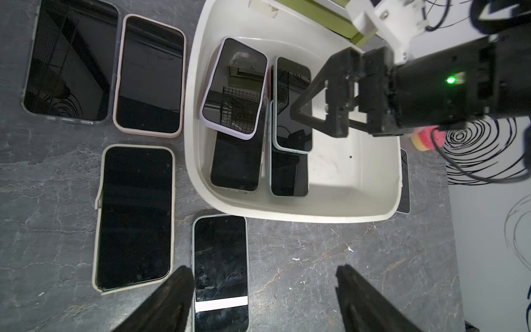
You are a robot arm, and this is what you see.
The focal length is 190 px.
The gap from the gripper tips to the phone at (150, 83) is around 26.0 cm.
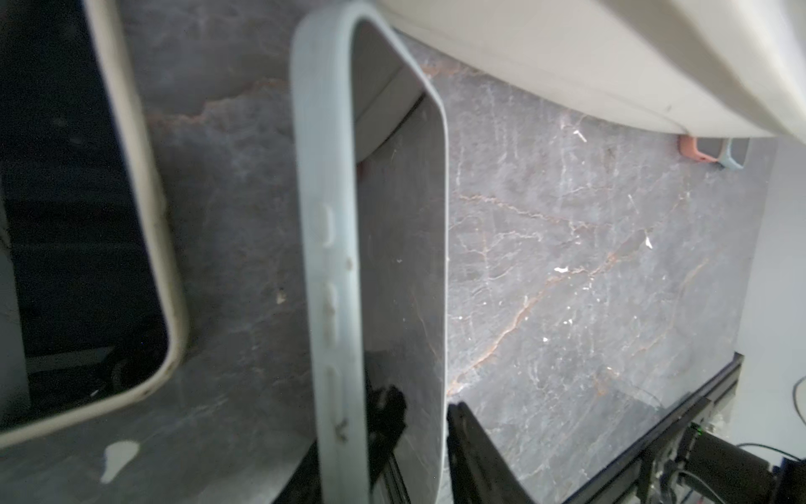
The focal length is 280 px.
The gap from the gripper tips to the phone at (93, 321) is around 8.4 cm.
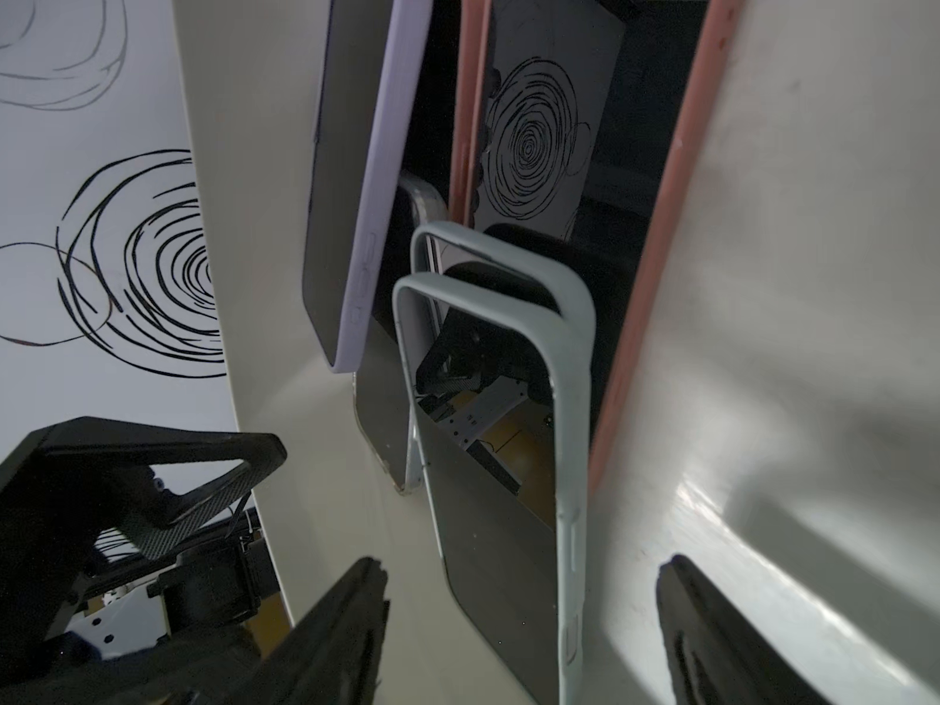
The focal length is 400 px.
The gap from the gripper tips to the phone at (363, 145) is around 14.3 cm.
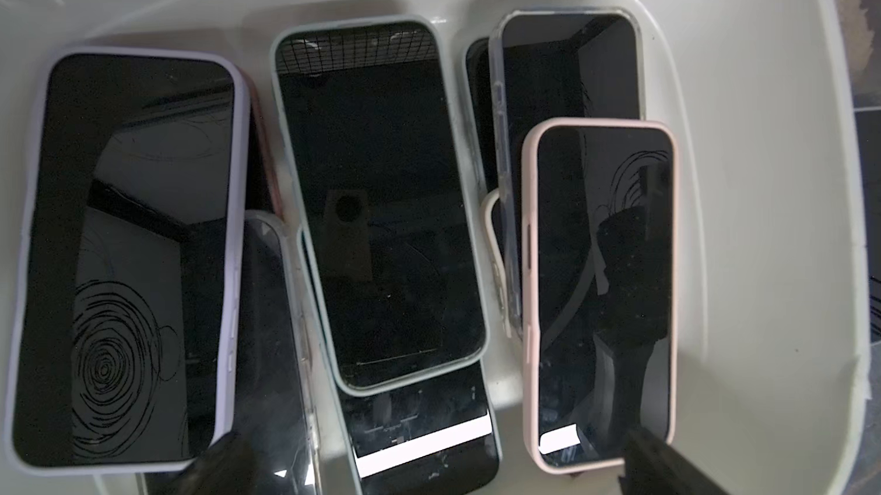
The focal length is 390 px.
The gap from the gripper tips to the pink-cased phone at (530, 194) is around 10.8 cm.
